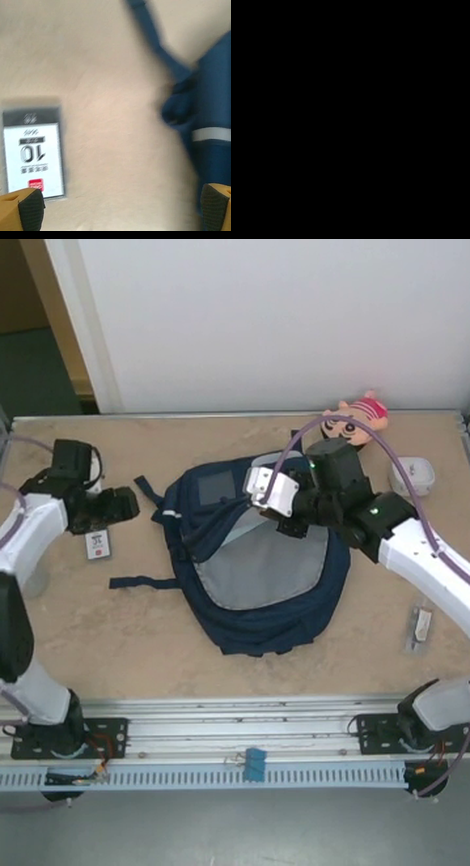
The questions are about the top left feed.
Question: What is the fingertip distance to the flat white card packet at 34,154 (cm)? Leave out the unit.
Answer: 11.3

